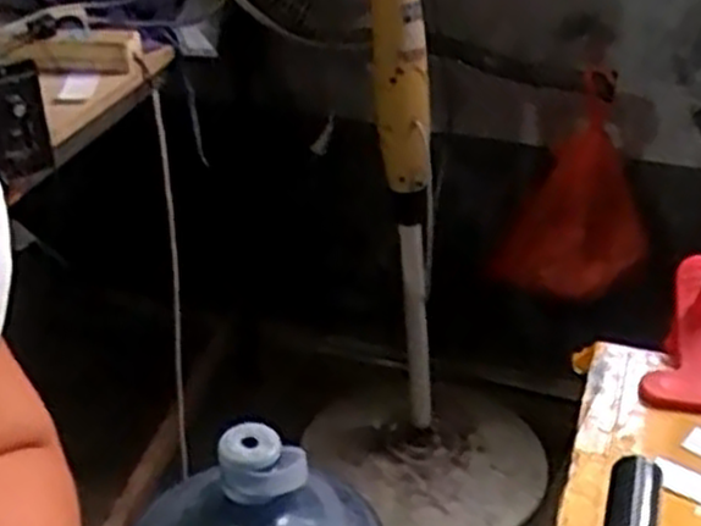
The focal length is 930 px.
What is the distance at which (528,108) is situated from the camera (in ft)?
4.792

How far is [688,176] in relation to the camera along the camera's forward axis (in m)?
1.450

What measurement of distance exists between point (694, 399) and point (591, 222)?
0.964 metres

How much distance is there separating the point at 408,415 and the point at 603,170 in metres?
0.491

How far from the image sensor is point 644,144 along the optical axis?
4.911ft

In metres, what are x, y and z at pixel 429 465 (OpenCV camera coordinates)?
(0.119, 0.305, 1.398)

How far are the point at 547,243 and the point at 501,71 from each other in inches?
10.96

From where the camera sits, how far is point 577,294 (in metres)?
1.431

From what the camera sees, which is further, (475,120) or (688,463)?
(475,120)

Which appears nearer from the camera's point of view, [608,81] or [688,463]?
[688,463]

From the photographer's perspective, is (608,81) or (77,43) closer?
(77,43)

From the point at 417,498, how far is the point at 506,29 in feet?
2.349

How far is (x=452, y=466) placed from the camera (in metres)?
1.386

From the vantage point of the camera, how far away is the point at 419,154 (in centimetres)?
124.1

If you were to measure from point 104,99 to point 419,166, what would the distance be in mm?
431

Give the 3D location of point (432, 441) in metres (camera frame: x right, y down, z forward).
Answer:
(0.128, 0.277, 1.443)

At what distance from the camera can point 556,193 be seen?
147.4 cm

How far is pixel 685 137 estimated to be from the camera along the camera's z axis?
1432mm

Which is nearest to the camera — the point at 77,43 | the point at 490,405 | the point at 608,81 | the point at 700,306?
the point at 700,306

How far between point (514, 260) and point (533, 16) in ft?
1.237

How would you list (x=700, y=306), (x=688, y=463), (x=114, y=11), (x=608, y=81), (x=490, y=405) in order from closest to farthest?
(x=688, y=463) < (x=700, y=306) < (x=114, y=11) < (x=608, y=81) < (x=490, y=405)

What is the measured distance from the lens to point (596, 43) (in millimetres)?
1385

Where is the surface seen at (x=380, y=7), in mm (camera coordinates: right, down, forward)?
(38, -325, 1196)
